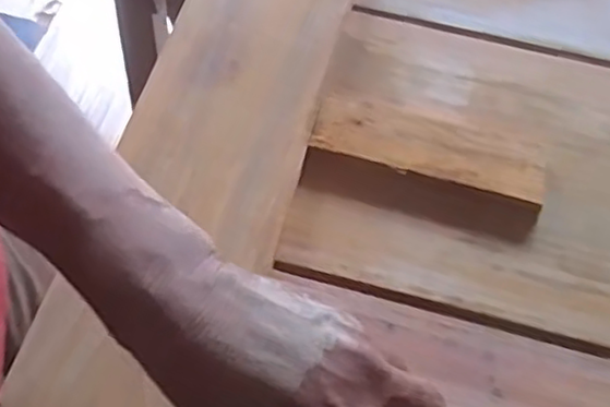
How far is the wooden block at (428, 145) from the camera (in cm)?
47.9
